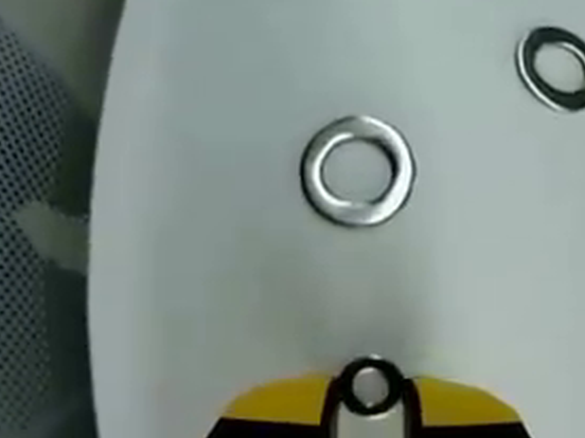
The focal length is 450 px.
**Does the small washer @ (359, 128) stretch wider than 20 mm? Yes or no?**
yes

